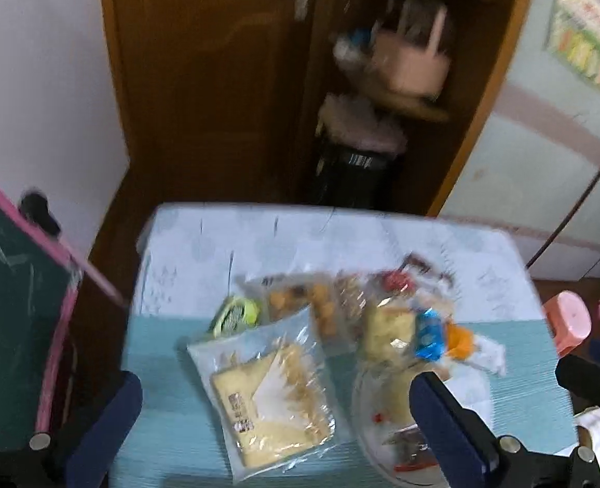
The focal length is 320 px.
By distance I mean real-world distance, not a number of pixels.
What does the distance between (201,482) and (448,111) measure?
1024mm

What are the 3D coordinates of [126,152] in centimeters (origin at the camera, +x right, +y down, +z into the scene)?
(-84.3, -48.4, 138.2)

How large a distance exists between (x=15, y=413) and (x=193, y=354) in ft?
1.113

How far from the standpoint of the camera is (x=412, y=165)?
42.33 inches

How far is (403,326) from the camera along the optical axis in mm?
353

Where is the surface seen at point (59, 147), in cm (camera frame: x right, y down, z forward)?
(-77.3, -34.9, 80.3)

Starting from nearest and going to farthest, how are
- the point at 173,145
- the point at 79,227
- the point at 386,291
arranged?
the point at 386,291
the point at 79,227
the point at 173,145

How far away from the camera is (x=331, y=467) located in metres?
0.263

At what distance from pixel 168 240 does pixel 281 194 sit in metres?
1.143

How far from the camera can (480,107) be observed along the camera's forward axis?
0.697 meters

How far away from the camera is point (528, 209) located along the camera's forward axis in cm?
102.3

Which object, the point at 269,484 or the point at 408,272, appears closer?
the point at 269,484

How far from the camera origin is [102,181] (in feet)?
3.770

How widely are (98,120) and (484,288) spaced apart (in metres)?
1.376

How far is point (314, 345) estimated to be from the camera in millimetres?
306

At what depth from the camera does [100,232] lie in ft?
3.712

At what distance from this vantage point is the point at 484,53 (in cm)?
62.0

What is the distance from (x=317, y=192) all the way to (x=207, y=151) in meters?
0.605

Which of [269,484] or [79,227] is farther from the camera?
[79,227]

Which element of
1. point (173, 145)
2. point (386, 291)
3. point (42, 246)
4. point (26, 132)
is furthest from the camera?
point (173, 145)

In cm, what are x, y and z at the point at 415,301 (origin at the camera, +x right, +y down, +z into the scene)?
(14.8, 7.0, 38.3)

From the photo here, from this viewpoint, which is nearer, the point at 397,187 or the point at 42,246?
the point at 42,246

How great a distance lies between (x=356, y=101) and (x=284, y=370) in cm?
120.2
